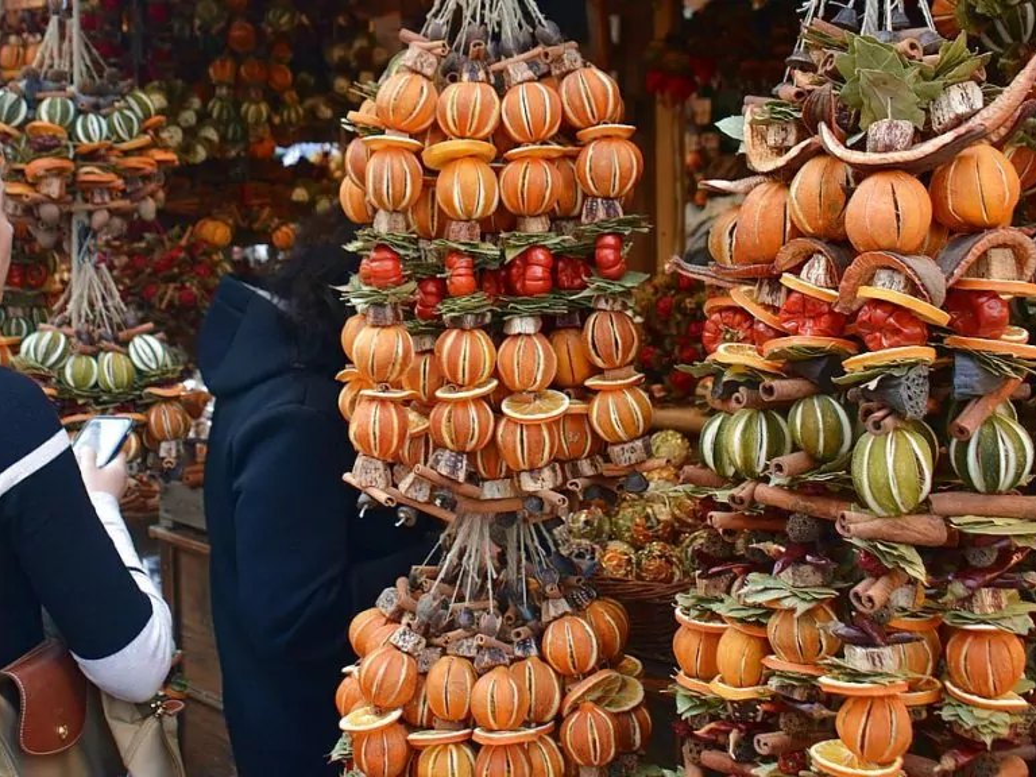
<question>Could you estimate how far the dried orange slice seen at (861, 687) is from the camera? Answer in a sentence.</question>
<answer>Looking through the camera, the dried orange slice seen at (861, 687) is about 1.41m away.</answer>
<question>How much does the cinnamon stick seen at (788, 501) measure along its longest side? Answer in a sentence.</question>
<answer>The true length of the cinnamon stick seen at (788, 501), not its pixel size, is 0.09m.</answer>
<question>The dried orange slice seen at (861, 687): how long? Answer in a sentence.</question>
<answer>Measured along its longest side, the dried orange slice seen at (861, 687) is about 0.07m.</answer>
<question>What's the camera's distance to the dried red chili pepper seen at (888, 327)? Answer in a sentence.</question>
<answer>From the viewpoint of this photo, the dried red chili pepper seen at (888, 327) is 1.39m away.</answer>
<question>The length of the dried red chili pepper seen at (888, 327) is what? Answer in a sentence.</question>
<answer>Measured along its longest side, the dried red chili pepper seen at (888, 327) is about 0.05m.</answer>
